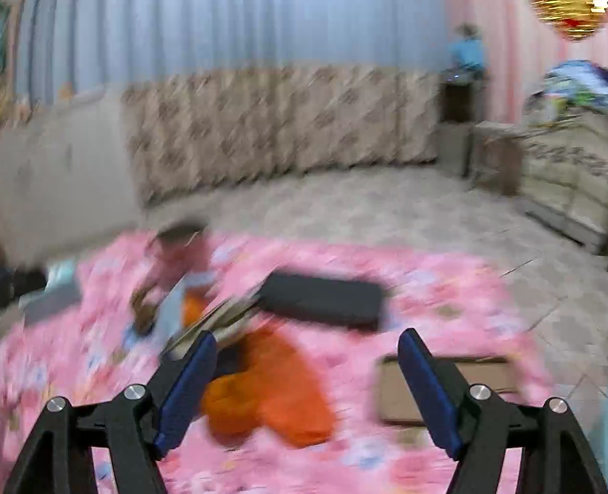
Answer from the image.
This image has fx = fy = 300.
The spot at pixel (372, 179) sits 2371 mm from the camera.
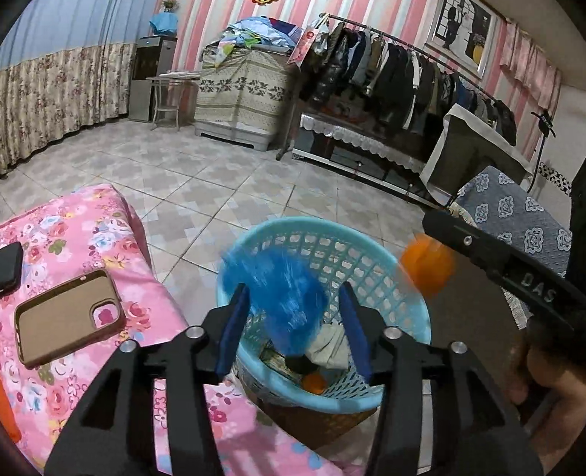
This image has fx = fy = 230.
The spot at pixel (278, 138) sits 2004 mm from the camera.
